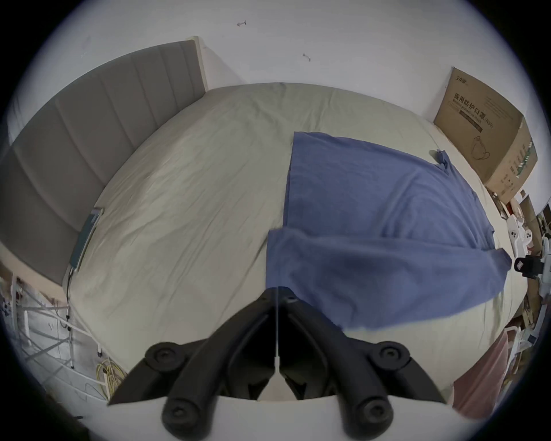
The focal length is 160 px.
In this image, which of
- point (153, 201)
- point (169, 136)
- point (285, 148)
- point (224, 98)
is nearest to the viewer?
point (153, 201)

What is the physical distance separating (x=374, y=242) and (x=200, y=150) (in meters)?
0.38

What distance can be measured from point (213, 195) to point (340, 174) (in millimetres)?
216

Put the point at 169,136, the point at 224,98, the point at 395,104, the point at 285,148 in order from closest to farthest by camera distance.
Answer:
the point at 285,148, the point at 169,136, the point at 224,98, the point at 395,104

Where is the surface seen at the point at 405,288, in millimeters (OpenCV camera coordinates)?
(167, 88, 156)

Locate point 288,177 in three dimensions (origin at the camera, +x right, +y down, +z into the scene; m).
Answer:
(0.021, -0.071, 0.259)

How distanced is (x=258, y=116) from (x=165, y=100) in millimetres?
443

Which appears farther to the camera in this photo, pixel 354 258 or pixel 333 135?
pixel 333 135

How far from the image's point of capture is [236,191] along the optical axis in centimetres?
24.6

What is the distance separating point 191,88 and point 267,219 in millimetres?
841

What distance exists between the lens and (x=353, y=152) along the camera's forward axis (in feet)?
0.98

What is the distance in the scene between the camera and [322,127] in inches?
14.04

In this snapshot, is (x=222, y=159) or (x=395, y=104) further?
(x=395, y=104)

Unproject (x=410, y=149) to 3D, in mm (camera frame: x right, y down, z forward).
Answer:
(391, -210, 336)

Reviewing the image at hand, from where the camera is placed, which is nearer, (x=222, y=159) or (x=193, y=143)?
(x=222, y=159)

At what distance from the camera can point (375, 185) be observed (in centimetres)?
25.0

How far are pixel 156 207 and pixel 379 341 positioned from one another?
0.38 m

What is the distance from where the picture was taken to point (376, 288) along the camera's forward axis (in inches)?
6.32

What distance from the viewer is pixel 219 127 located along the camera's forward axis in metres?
0.37

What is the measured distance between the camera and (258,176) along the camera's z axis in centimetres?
26.2

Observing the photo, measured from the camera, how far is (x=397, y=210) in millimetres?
223

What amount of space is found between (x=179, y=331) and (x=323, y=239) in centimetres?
20.8

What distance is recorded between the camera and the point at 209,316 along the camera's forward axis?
0.15m
